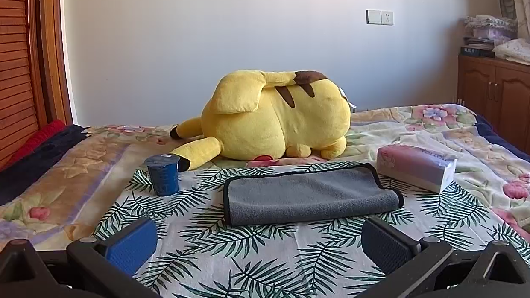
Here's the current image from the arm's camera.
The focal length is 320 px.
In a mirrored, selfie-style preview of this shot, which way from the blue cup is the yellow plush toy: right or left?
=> left
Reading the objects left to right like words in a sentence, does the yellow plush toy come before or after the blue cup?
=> after
